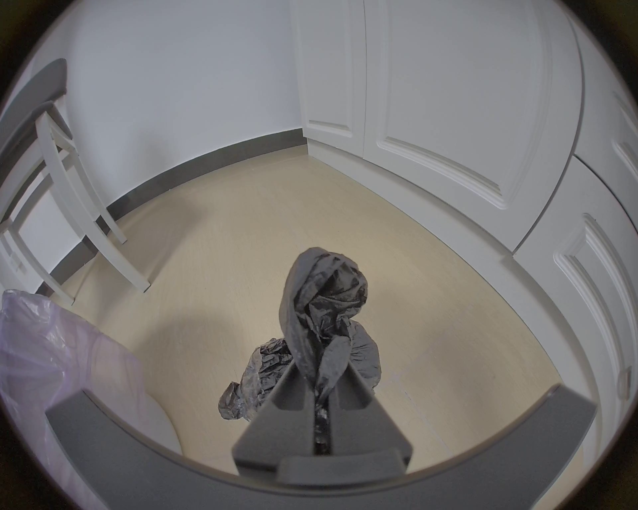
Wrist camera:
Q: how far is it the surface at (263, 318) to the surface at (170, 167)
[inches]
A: about 34.8 inches
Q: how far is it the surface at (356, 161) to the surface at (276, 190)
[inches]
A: about 10.1 inches
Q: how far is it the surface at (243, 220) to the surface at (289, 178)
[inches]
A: about 9.9 inches
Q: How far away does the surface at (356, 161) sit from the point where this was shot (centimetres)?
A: about 45.7 centimetres
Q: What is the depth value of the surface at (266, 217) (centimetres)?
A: about 40.8 centimetres
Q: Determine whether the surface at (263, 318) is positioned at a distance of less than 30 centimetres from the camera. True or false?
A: true
